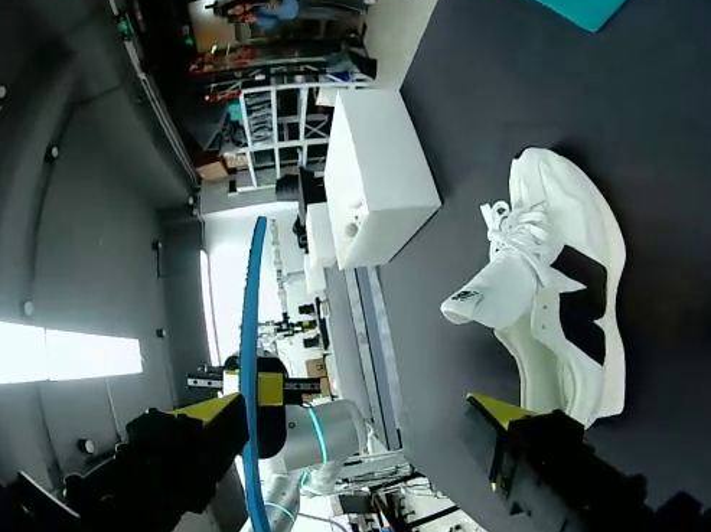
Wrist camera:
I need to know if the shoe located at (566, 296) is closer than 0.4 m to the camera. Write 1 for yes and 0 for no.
1
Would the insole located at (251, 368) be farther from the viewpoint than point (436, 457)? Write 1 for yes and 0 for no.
0
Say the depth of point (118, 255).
3.08 m.
